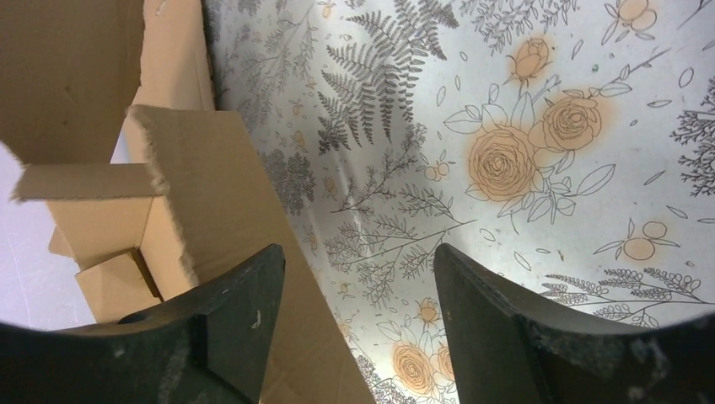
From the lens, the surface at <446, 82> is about 22.5cm away.
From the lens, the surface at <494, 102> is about 20.5cm away.
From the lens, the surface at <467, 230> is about 23.0cm away.
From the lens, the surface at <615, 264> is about 17.5cm away.
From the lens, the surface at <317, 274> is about 35.0cm away.
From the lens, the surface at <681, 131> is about 15.1cm away.
